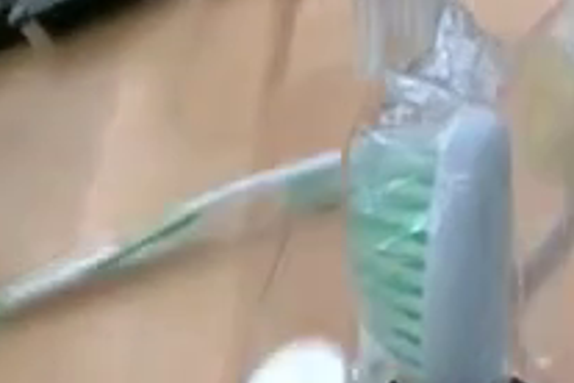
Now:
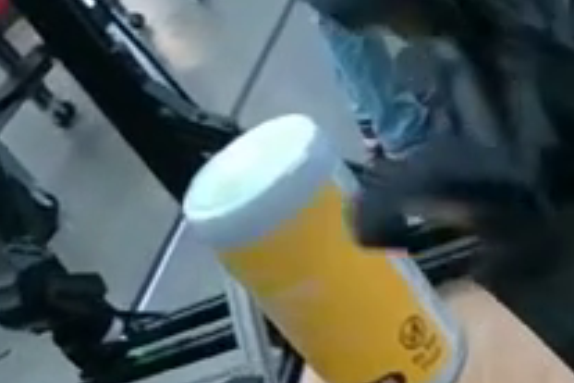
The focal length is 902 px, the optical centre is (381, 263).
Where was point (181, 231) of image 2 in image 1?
out of view
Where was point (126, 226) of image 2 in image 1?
out of view
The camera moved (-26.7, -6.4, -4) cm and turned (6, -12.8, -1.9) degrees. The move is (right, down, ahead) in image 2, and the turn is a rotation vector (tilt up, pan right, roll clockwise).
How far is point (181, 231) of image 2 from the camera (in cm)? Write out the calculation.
In image 1: out of view, so can't triangulate
Estimated depth ≈ 338.9 cm
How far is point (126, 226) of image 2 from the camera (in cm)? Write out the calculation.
In image 1: out of view, so can't triangulate
Estimated depth ≈ 370.3 cm
